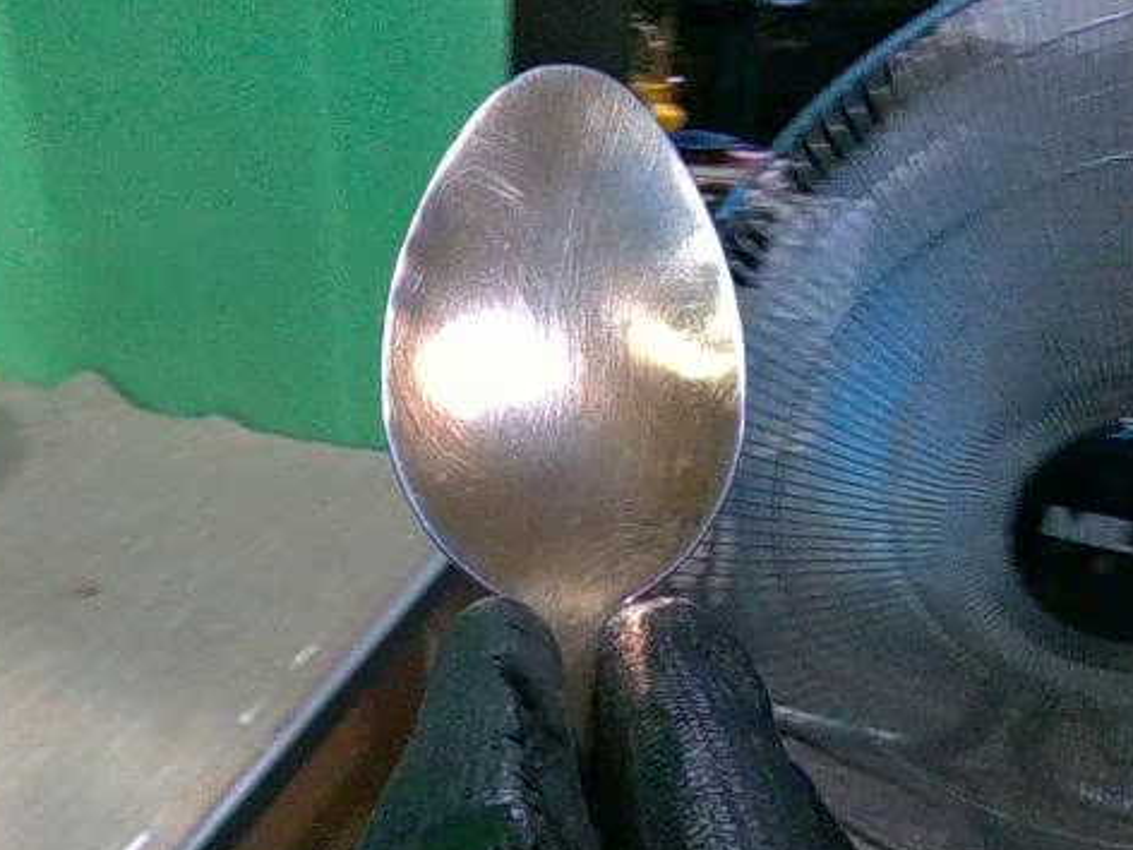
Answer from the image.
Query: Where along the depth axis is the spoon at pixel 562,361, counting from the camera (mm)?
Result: 116 millimetres
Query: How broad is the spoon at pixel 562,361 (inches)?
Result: 1.8 inches
